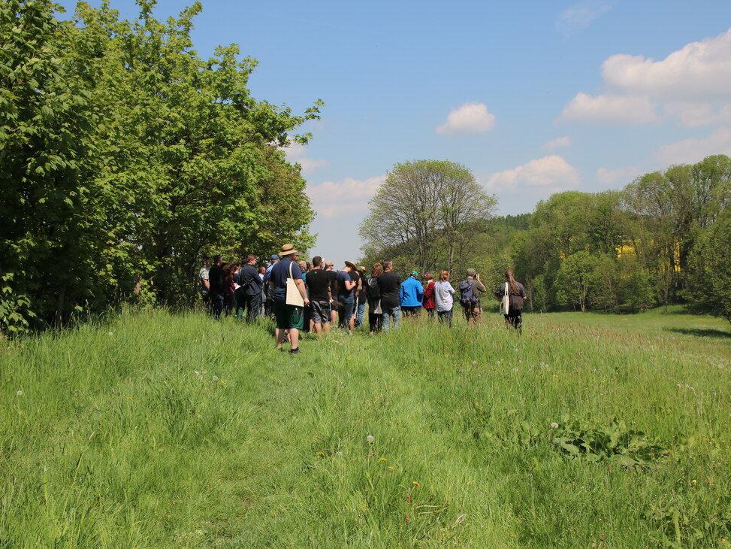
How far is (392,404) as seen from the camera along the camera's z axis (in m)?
5.49

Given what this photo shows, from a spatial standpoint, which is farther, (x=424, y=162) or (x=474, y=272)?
(x=424, y=162)

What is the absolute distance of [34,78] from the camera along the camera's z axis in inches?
250

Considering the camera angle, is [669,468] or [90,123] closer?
[669,468]

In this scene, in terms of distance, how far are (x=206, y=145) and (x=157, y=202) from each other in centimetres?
345

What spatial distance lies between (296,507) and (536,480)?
1.98 metres

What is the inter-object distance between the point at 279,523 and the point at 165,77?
727 inches

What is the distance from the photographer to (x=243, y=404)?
18.1ft

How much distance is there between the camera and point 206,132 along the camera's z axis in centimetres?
1565

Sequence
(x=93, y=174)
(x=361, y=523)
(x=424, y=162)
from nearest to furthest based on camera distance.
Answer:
(x=361, y=523)
(x=93, y=174)
(x=424, y=162)

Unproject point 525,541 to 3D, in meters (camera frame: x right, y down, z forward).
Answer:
(1.10, 1.84, 3.34)

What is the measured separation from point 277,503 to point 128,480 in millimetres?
1109

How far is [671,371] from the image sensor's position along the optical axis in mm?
7304

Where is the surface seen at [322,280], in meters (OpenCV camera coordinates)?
(-0.95, 0.13, 10.67)

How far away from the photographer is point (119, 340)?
6.73m

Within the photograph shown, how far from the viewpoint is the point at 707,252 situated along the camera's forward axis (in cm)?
3885

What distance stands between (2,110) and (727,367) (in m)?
11.5

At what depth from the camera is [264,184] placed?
2656cm

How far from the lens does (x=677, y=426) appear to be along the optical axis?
4.92 m

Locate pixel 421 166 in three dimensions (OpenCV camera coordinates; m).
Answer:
(6.01, -11.69, 52.29)

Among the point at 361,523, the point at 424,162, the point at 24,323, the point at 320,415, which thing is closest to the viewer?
the point at 361,523

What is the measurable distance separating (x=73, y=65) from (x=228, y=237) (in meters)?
7.97
